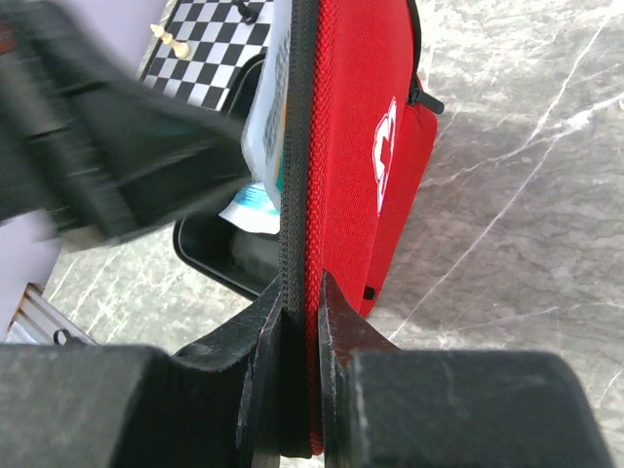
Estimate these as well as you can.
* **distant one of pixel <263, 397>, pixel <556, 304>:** pixel <556, 304>
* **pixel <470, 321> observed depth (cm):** 33.8
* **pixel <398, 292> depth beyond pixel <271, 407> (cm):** 28.8
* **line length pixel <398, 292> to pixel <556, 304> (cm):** 13.4
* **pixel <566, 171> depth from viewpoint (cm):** 33.1
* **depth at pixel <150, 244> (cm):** 57.7
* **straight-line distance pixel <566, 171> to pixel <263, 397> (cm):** 35.2
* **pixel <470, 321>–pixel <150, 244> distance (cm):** 46.1
